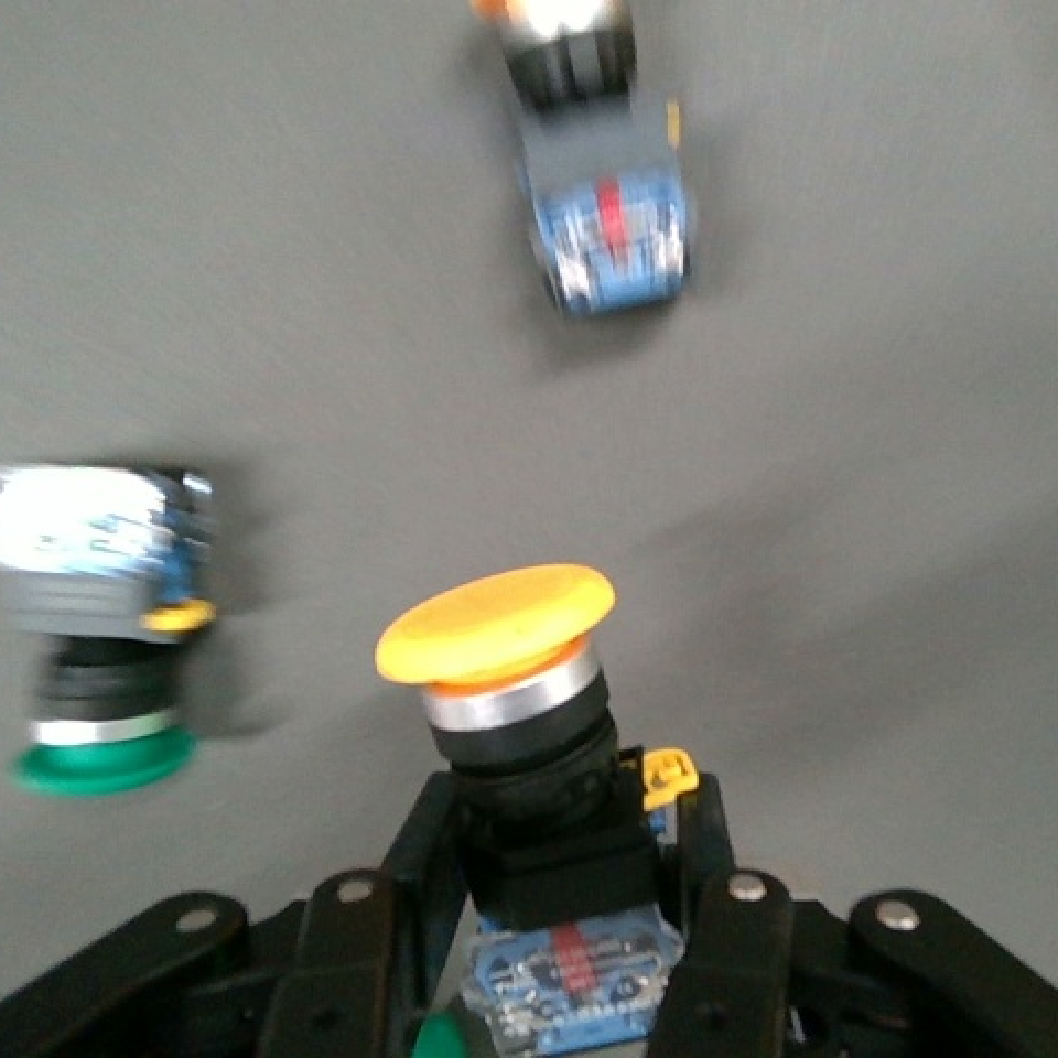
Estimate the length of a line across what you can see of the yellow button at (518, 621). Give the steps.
True size ≈ 3.8 cm
Edge pixels: (378, 662), (613, 595)
Apparent size = √((613 − 378)² + (662 − 595)²) = 244 px
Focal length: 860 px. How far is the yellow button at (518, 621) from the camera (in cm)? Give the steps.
Depth = focal length × true size ÷ apparent size = 860 × 3.8 ÷ 244 = 13.4 cm
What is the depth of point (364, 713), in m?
0.235
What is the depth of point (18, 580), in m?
0.195
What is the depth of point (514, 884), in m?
0.130
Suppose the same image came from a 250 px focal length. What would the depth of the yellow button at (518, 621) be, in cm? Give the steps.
Depth = focal length × true size ÷ apparent size = 250 × 3.8 ÷ 244 = 3.9 cm
